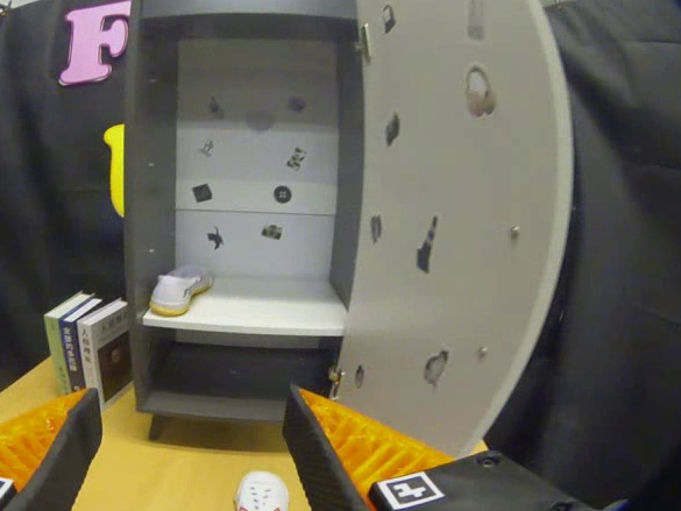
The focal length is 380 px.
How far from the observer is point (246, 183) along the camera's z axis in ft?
2.448

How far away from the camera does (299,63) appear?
710mm

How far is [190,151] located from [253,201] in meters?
0.177

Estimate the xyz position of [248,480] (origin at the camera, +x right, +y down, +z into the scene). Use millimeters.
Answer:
(-106, 401, 487)

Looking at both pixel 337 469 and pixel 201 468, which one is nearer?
pixel 337 469

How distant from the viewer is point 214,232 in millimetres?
756

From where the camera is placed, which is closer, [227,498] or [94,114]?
[227,498]

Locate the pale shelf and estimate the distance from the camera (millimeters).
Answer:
[254, 311], 583 millimeters

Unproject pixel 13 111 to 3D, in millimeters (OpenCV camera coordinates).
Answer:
(-809, -451, 651)

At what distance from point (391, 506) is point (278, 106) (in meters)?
0.783

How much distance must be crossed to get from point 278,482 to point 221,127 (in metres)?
0.753

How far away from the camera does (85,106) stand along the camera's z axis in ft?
2.345

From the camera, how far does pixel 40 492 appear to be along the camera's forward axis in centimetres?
5.5

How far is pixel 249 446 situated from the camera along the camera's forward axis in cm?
62.3

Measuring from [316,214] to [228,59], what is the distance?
418 millimetres

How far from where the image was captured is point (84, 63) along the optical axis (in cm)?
69.4

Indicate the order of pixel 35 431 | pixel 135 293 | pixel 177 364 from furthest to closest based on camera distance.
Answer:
1. pixel 177 364
2. pixel 135 293
3. pixel 35 431

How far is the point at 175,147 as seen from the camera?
0.644 meters
